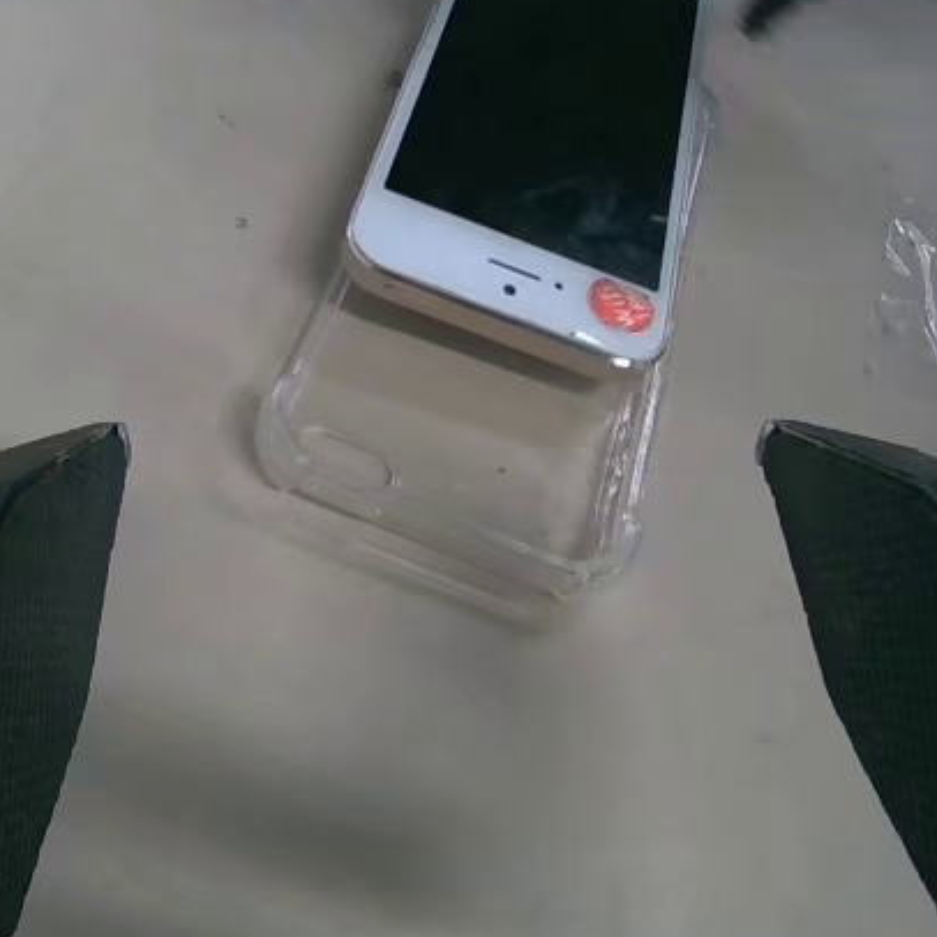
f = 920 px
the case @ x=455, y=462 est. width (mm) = 61
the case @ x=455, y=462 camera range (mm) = 141
